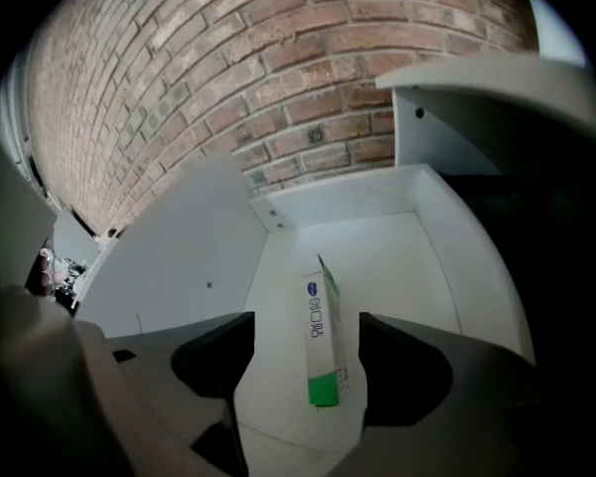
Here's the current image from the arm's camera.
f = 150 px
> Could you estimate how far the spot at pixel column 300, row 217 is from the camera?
Depth: 26.9cm.
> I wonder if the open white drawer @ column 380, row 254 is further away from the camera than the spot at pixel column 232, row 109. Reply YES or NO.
NO
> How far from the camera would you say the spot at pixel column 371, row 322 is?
Maybe 6.7cm.
